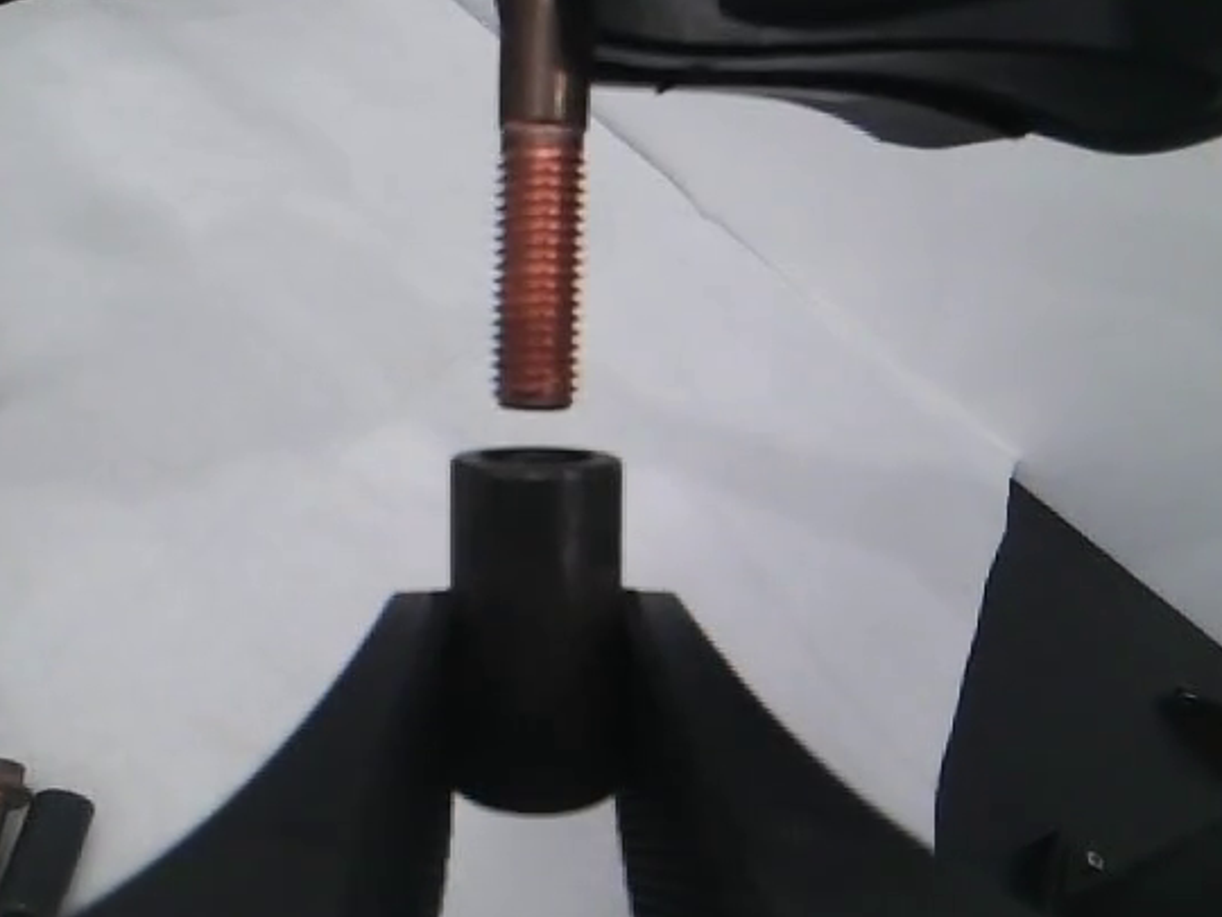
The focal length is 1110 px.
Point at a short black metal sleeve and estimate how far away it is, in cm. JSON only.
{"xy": [32, 888], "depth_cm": 29.6}
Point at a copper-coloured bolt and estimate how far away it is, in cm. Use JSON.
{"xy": [541, 71], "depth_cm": 11.8}
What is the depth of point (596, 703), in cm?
10.8
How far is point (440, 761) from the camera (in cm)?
10.3
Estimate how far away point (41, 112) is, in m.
0.527
